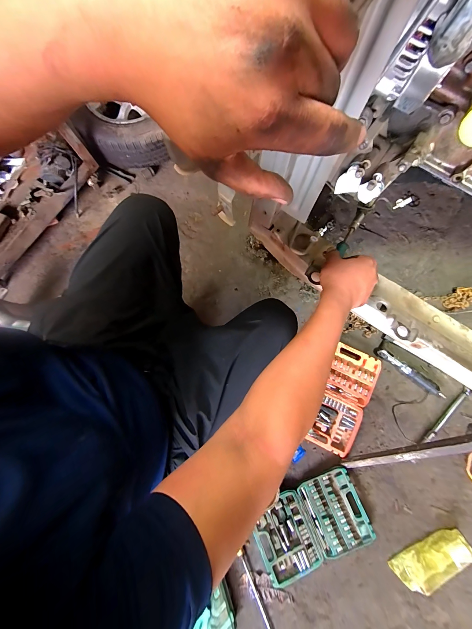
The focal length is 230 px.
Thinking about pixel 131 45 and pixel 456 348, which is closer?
pixel 131 45

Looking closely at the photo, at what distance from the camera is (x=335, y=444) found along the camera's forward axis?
0.897m

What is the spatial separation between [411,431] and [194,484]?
102.7 cm

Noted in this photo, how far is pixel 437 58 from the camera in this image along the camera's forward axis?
0.793 ft

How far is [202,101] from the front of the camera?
0.386ft

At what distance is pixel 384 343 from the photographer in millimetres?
947

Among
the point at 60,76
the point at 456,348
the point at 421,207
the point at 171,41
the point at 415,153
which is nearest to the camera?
the point at 171,41

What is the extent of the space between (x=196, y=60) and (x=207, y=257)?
0.967 m

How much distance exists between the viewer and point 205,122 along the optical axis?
4.91 inches

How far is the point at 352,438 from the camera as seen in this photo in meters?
0.905

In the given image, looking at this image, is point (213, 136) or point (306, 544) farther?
point (306, 544)

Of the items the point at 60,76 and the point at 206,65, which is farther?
the point at 60,76

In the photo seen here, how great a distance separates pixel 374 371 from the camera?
922 mm

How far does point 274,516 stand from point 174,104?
44.76 inches

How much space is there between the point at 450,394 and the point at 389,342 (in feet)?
0.924

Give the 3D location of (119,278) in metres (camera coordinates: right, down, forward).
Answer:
(-0.243, -0.076, 0.485)

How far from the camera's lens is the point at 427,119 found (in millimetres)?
411

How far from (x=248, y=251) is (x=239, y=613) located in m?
1.369

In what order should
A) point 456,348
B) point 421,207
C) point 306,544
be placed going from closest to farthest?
1. point 456,348
2. point 306,544
3. point 421,207

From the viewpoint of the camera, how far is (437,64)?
246 millimetres

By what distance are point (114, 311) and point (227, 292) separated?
57.9 cm

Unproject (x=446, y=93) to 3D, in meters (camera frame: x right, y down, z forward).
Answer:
(0.357, -0.377, 0.387)

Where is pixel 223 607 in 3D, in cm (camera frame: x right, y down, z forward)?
(-4.0, 97.7, 80.5)
